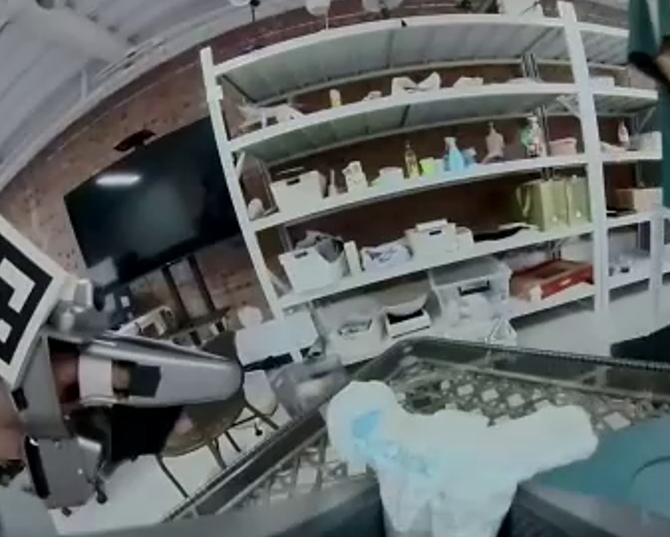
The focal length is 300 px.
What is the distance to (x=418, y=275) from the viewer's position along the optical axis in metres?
2.101

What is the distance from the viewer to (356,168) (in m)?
1.604

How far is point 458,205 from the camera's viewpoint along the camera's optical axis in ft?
6.656

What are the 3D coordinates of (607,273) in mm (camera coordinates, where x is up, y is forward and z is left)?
(49, 1371, -1671)

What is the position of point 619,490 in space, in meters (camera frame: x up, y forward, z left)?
(-0.125, 0.086, -0.153)

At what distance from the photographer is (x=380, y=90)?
1.982 meters

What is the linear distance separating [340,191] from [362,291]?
84.3 centimetres

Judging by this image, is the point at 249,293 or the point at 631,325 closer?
the point at 631,325

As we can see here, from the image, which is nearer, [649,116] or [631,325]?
[631,325]

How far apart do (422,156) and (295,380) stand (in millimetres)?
1670

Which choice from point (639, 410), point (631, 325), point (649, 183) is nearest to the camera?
point (639, 410)

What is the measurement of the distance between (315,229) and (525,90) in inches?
61.54

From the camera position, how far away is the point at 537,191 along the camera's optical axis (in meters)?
1.422

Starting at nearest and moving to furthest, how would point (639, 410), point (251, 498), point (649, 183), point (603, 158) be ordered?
1. point (639, 410)
2. point (251, 498)
3. point (603, 158)
4. point (649, 183)

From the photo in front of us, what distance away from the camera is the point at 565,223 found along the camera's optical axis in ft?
4.636

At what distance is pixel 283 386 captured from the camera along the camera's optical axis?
167.3 centimetres

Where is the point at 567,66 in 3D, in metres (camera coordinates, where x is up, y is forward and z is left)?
(1.706, 1.707, -1.592)

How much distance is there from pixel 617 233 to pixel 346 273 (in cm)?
220.3

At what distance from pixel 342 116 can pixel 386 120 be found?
361 millimetres

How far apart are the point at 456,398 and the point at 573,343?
1.410 metres

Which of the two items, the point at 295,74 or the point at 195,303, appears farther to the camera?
the point at 195,303

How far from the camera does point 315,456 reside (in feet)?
1.156

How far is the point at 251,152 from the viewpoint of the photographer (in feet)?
5.732
